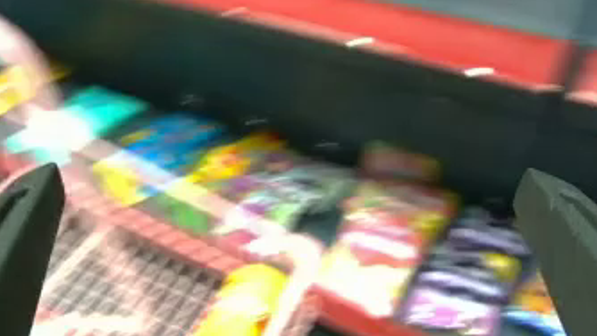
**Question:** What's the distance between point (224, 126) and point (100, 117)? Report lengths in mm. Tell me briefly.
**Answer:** 216 mm

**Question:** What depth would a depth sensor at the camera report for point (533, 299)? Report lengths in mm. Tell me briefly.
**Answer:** It's 753 mm away.

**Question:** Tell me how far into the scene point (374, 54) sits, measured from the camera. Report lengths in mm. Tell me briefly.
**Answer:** Close to 548 mm.

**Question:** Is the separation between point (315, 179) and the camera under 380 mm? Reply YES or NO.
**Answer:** NO

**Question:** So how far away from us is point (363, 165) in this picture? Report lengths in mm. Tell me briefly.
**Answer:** It's 972 mm away.

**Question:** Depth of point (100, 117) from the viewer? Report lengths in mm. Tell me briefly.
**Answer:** 1006 mm from the camera.

